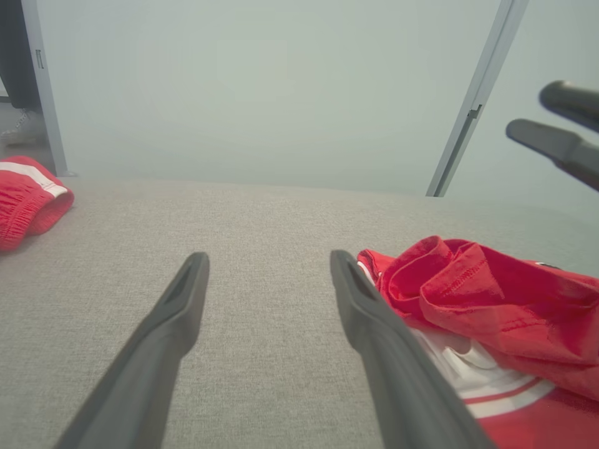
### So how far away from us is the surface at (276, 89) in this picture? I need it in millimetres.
Roughly 701 millimeters.

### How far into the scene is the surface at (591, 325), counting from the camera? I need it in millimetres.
Roughly 207 millimeters.

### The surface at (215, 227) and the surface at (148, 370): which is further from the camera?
The surface at (215, 227).

